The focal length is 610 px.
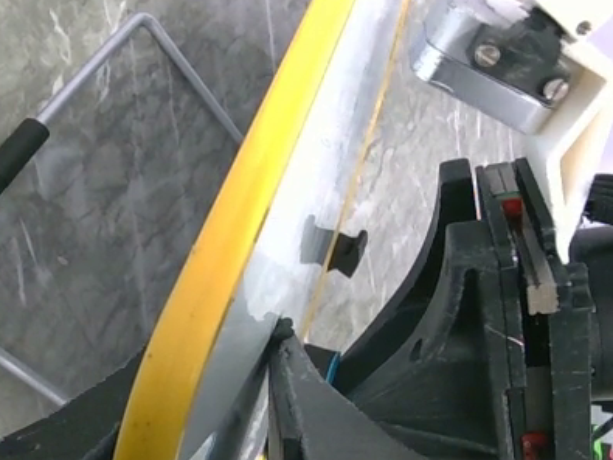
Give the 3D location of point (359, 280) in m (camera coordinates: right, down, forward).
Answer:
(0.033, 0.032, 0.388)

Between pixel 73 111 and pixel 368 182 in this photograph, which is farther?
pixel 368 182

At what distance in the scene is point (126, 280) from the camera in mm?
247

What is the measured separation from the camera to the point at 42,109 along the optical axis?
0.725 feet

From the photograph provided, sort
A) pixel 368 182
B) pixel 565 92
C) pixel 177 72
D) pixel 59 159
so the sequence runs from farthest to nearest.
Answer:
pixel 368 182
pixel 177 72
pixel 59 159
pixel 565 92

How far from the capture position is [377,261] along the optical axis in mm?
406

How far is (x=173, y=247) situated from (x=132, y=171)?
3.8 centimetres

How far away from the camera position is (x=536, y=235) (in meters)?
0.182

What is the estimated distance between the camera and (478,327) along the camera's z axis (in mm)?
187

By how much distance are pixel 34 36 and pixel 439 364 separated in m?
0.185

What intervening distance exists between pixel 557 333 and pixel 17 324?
177mm

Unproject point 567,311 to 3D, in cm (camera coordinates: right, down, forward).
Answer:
(7.0, 2.2, 16.9)

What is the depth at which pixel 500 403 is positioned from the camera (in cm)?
19.1

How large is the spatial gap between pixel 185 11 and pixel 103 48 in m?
0.071

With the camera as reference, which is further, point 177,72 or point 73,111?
point 177,72

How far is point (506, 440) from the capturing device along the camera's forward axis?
0.648ft

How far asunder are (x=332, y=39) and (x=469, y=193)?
127mm

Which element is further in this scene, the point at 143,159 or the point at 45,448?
the point at 143,159

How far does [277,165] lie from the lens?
8.8cm

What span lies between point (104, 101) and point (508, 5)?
0.509 ft

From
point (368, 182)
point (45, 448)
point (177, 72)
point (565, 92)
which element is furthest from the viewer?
point (368, 182)

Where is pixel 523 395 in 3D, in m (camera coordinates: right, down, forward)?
(0.068, 0.053, 0.196)

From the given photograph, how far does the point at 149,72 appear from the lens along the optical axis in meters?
0.262
